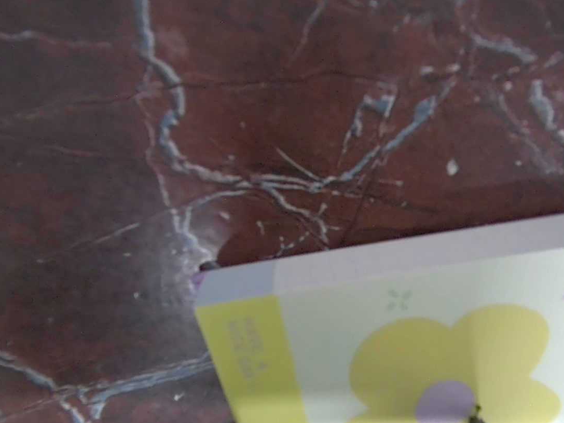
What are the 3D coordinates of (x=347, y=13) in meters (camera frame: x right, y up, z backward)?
(0.013, 0.036, -0.070)

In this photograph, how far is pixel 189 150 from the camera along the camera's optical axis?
0.083 metres

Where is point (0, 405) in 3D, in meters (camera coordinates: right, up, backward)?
(-0.077, -0.052, -0.114)

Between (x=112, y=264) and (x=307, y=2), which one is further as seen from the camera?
(x=112, y=264)

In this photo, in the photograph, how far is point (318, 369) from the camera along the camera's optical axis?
81mm

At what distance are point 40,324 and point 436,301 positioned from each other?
100 millimetres

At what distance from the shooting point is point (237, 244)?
3.52 inches

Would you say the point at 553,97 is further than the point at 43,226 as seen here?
No

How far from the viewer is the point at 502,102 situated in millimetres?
71

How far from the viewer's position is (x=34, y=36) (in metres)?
0.079

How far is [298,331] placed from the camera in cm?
7.8

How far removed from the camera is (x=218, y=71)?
0.252ft

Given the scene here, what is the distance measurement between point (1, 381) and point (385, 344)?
0.345 feet

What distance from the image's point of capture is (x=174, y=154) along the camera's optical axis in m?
0.084

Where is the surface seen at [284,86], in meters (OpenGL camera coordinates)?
(0.001, 0.024, -0.076)

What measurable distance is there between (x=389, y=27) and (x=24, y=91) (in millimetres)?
73

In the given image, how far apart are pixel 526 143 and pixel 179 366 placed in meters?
0.106

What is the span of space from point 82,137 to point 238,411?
6.7 cm

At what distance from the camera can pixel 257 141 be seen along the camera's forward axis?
80mm
